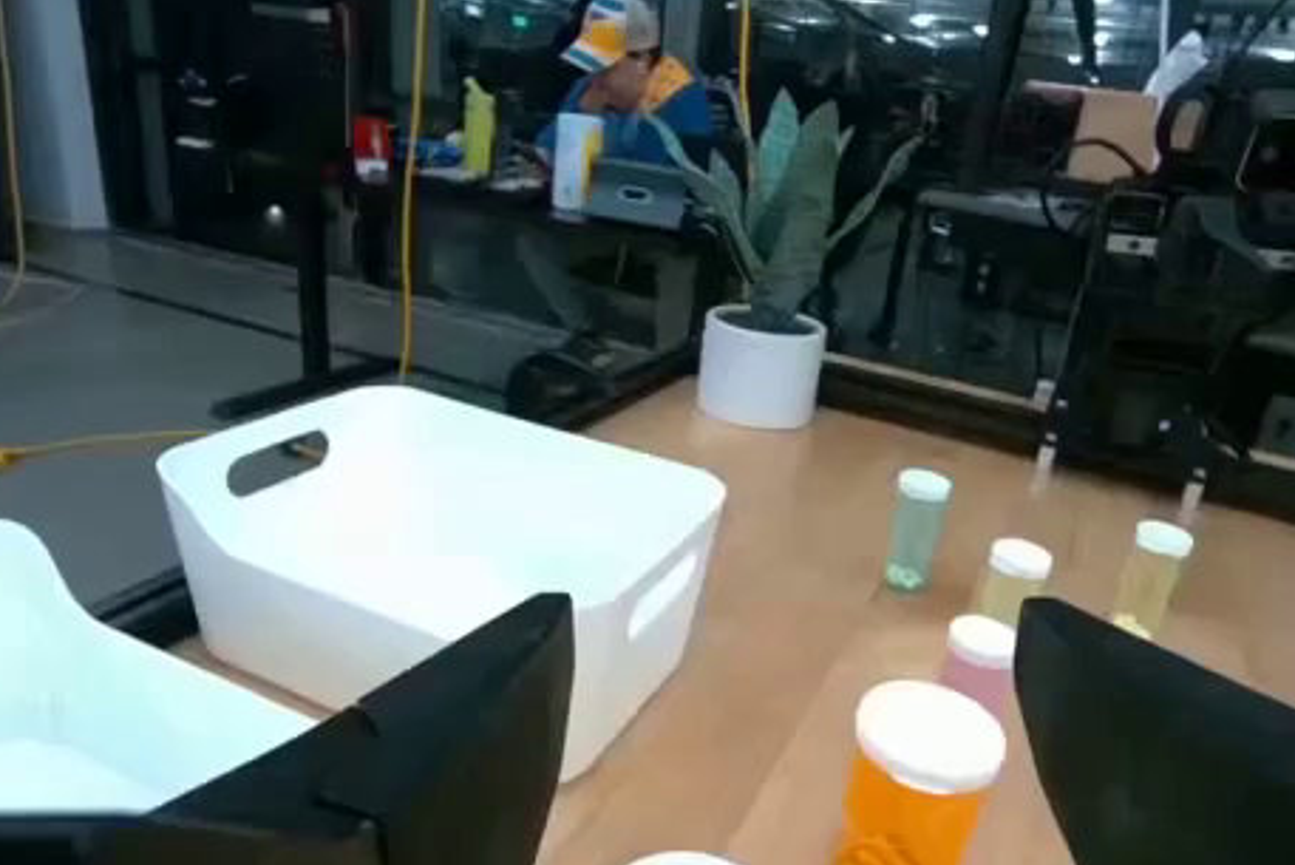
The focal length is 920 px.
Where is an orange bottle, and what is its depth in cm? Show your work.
Location: (928, 733)
Edge pixels: (850, 780), (974, 830)
Size in pixels = sqrt((974 - 850)**2 + (830 - 780)**2) = 134 px
Real size ~ 3.9 cm
Depth = focal length * real size / size in pixels = 920 * 3.9 / 134 = 26.8 cm
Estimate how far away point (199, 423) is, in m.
2.670
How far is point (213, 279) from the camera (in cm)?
390.9
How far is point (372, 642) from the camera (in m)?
0.317
